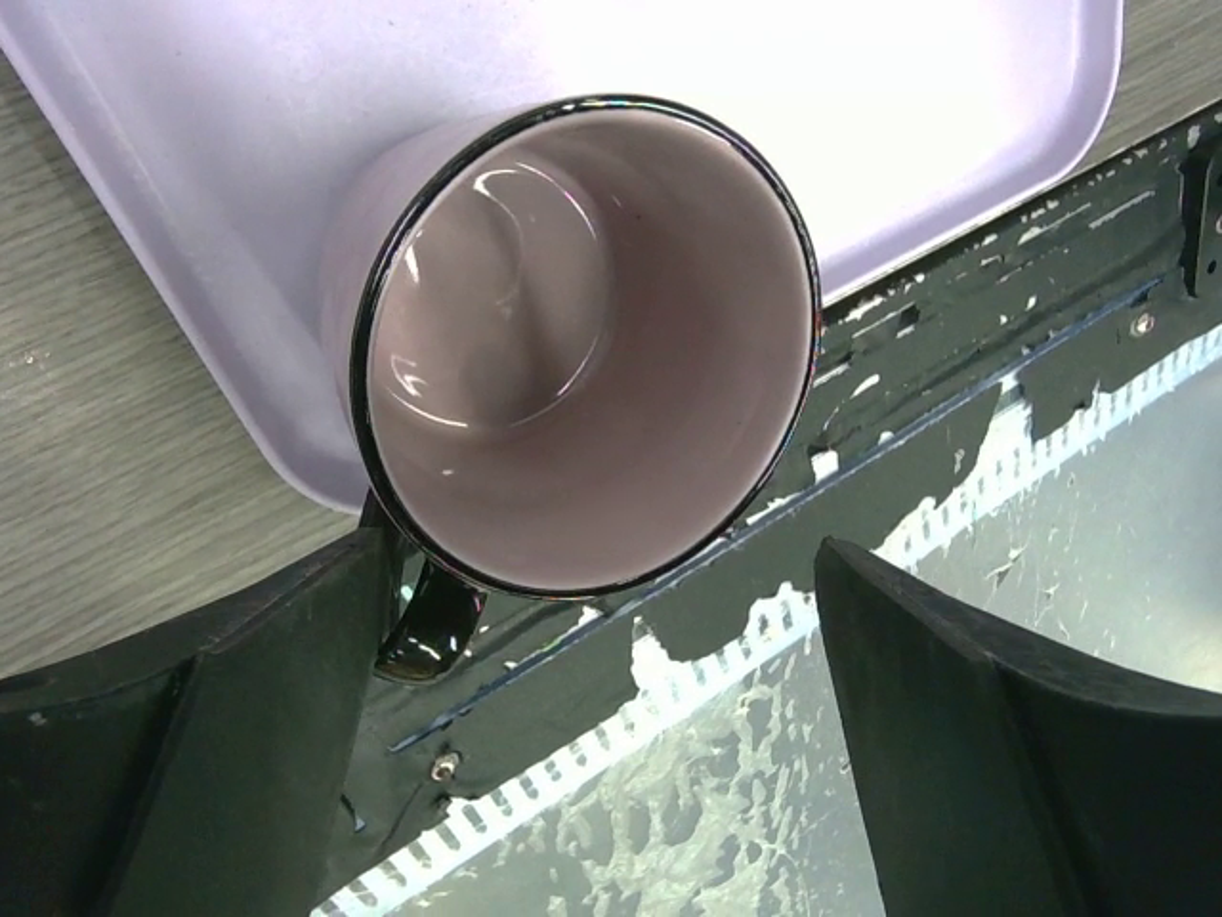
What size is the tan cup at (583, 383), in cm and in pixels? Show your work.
Real span: about 8.7 cm
Edge pixels: (538, 107), (618, 589)
Span in pixels = sqrt((618 - 538)^2 + (589 - 107)^2) = 489 px
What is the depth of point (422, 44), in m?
0.174
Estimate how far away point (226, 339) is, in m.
0.177
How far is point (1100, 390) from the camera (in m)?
0.346
